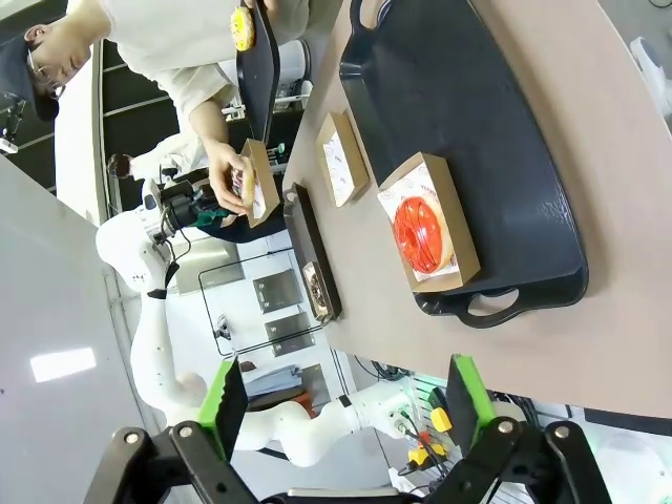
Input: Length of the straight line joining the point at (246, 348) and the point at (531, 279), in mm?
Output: 4384 millimetres
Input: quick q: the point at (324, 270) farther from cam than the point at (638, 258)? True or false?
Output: True
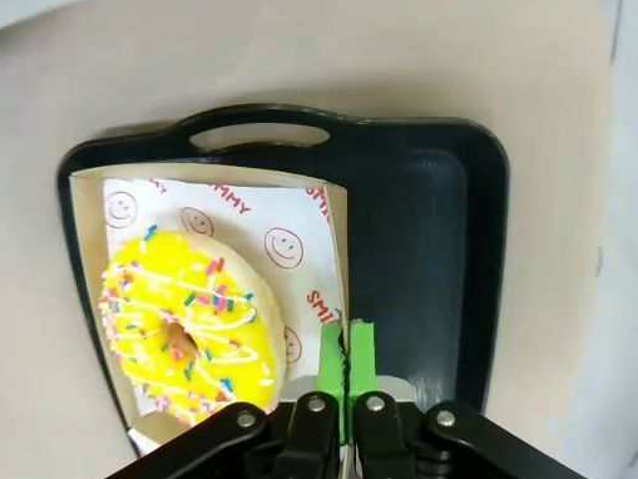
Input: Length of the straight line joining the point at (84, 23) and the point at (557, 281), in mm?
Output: 375 millimetres
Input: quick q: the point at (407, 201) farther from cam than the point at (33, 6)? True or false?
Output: False
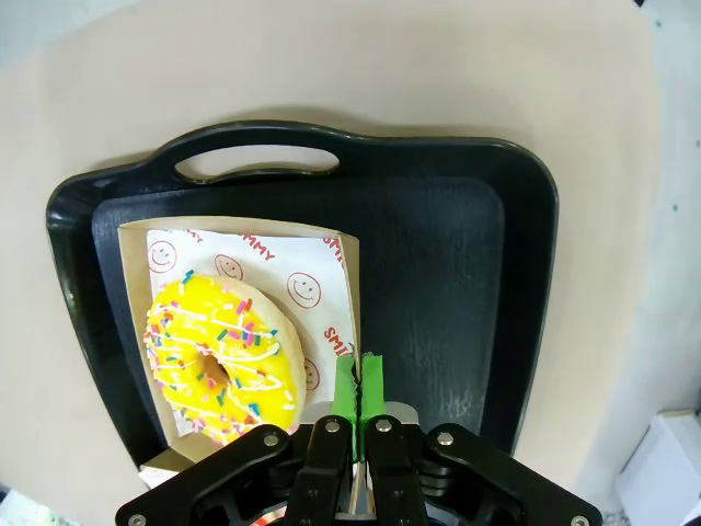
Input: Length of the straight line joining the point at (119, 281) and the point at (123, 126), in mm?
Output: 100 millimetres
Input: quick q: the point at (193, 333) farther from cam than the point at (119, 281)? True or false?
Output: False
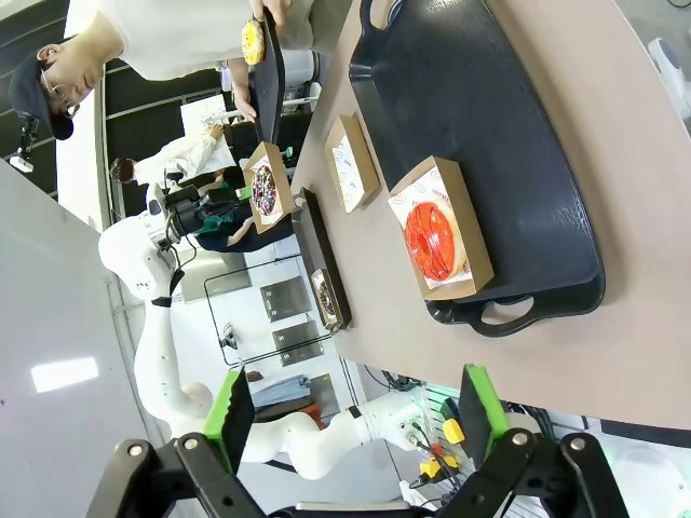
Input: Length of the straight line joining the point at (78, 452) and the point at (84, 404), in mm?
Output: 468 millimetres
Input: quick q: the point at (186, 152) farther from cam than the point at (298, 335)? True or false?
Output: False
